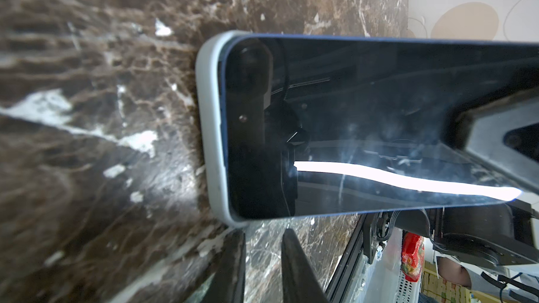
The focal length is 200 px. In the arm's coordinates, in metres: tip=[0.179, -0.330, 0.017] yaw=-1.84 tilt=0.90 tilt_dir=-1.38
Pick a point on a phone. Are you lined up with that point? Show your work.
Phone: pixel (327, 117)
Spot straight below the gripper: (244, 233)
Offset right in the picture ≈ 0.009 m
Offset up in the picture ≈ 0.057 m
Picture right, in the arm's axes = (cos(yaw), sin(yaw)) = (cos(-1.84), sin(-1.84)) = (-0.266, -0.964)
Picture up, in the arm's axes = (-sin(yaw), cos(yaw)) = (0.964, -0.266)
Move = offset right × picture right + offset up × picture up = 0.009 × (-0.266, -0.964) + 0.057 × (0.964, -0.266) = (0.053, -0.024) m
New position = tip + move = (0.179, -0.330) + (0.053, -0.024) = (0.232, -0.354) m
Distance to move = √(0.053² + (-0.024)²) = 0.058 m
Lined up (within 0.02 m)? 0.058 ≥ 0.02, so no
